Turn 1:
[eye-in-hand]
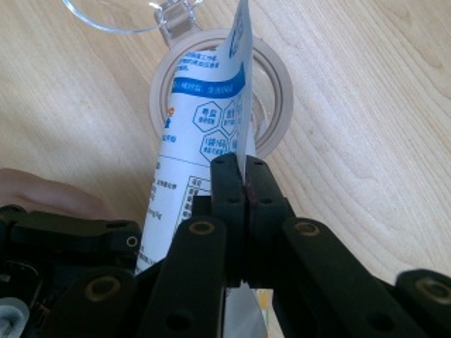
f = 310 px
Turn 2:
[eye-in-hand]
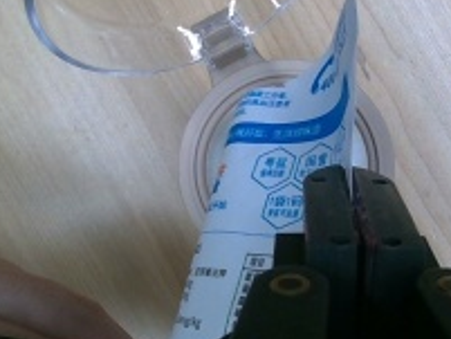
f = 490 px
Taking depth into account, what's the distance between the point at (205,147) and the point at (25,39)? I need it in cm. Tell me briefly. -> Roughly 16.0 cm in a straight line.
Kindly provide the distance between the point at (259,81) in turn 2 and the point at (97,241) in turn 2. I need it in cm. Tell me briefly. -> ~15.0 cm
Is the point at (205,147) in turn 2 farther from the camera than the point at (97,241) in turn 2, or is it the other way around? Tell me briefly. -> The point at (97,241) in turn 2, I'd say.
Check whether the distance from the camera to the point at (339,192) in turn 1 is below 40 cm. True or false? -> true
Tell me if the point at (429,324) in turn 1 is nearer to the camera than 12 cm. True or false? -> true
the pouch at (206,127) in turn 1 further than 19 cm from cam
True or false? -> false
